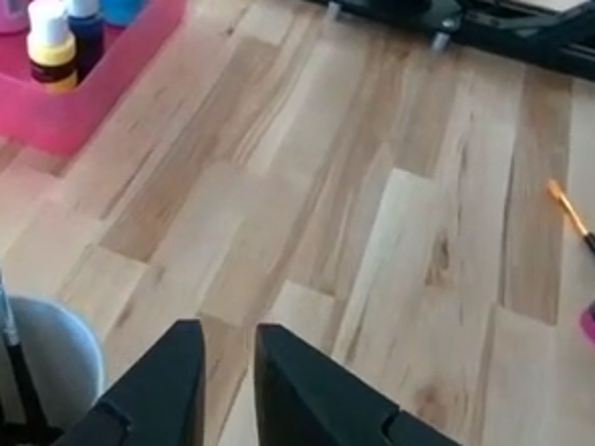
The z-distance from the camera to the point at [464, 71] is 65.4cm.
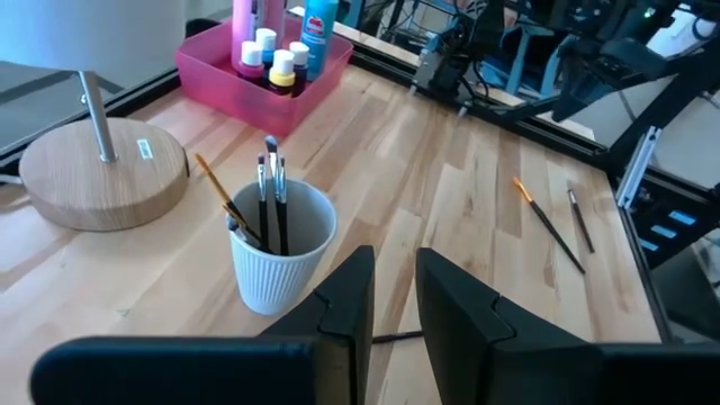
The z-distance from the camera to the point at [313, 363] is 3.5cm.
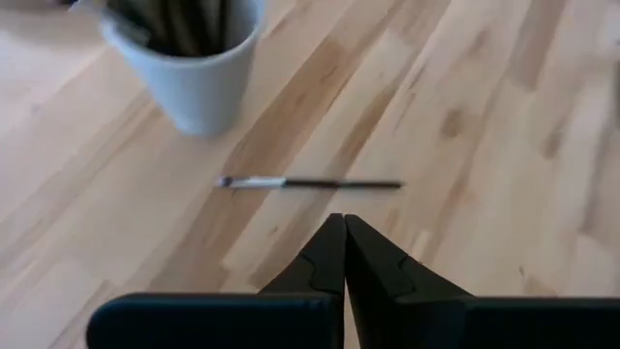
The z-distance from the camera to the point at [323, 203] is 25.4cm.
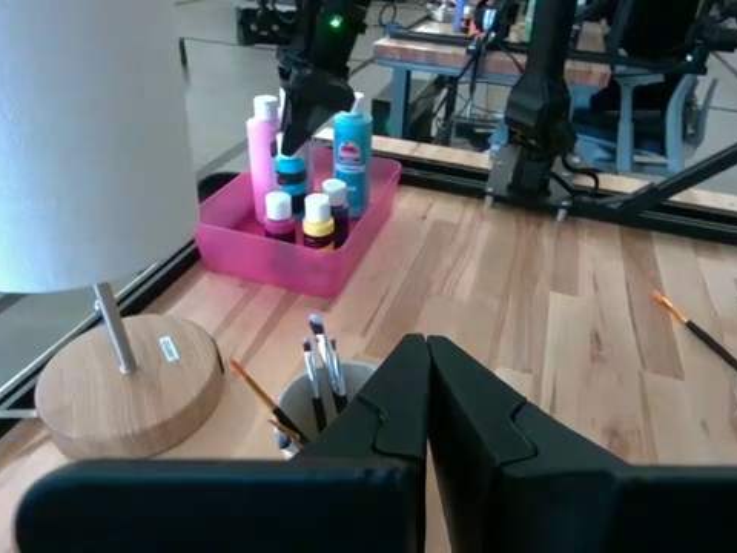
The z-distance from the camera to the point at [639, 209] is 69.8cm.
